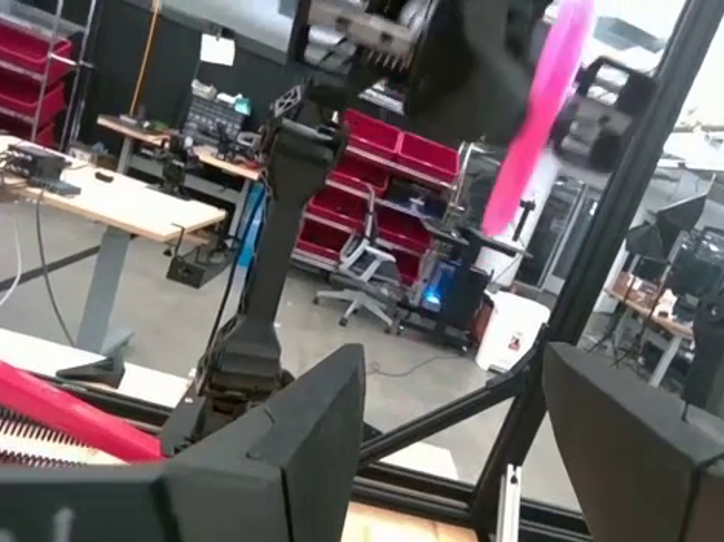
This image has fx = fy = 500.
**I want to know how far the pink marker @ (558, 67) is from the camera.
[1] 16.3 cm
[2] 23.8 cm**
1

**For alignment with the pink marker @ (558, 67), how should the TCP move across and up or down in its own frame?
[1] left by 3.7 cm and up by 6.6 cm
[2] right by 3.7 cm and down by 6.6 cm
[3] left by 3.7 cm and down by 6.6 cm
[4] right by 3.7 cm and up by 6.6 cm**
4

